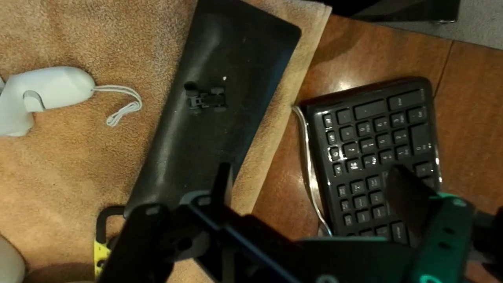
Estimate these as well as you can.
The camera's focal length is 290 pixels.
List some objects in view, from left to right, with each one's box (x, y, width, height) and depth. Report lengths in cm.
brown towel: [0, 0, 330, 282], 33.6 cm
white game controller: [0, 66, 142, 70], 28.5 cm
white round object: [0, 236, 25, 47], 33.7 cm
black wrist rest: [125, 0, 176, 217], 29.5 cm
black keyboard: [301, 77, 139, 169], 31.5 cm

